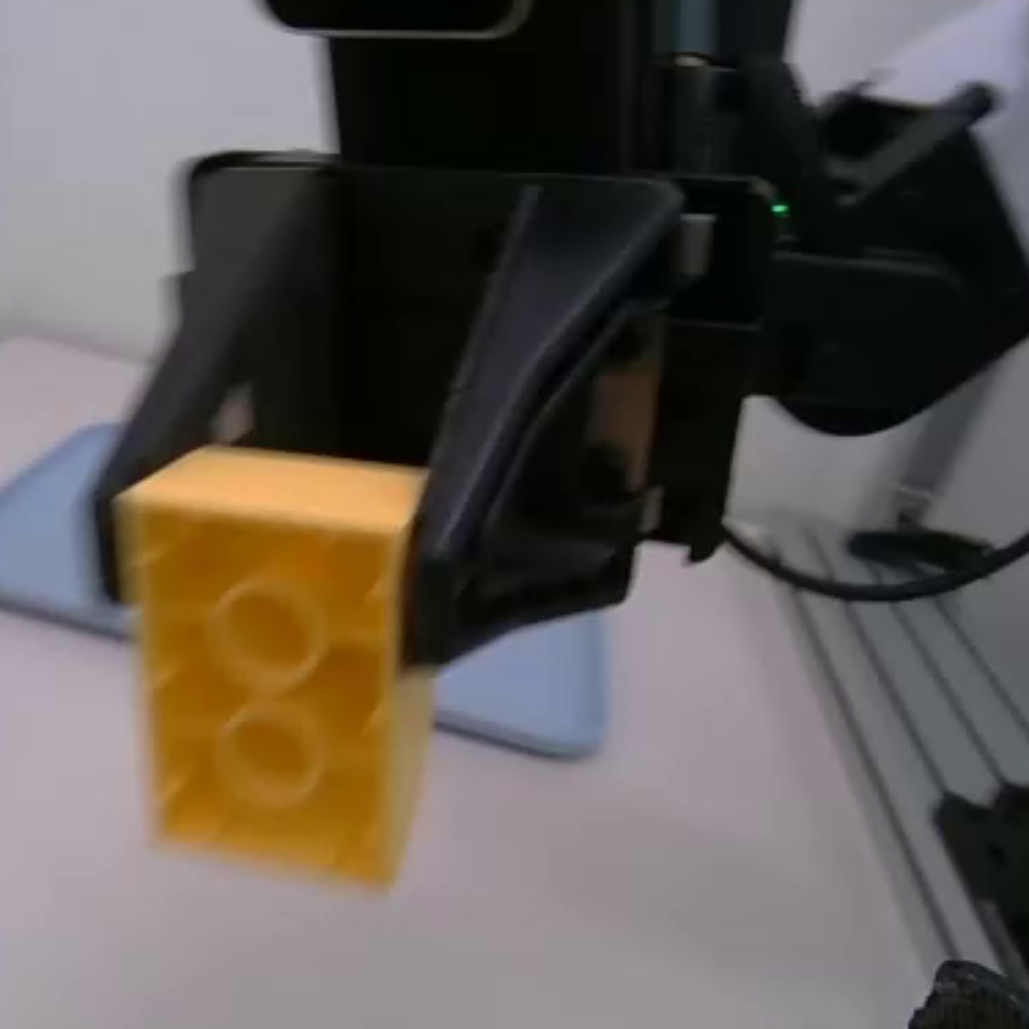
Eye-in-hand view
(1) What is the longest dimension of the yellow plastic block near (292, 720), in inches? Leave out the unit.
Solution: 1.9
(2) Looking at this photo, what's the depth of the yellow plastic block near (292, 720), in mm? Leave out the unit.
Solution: 115
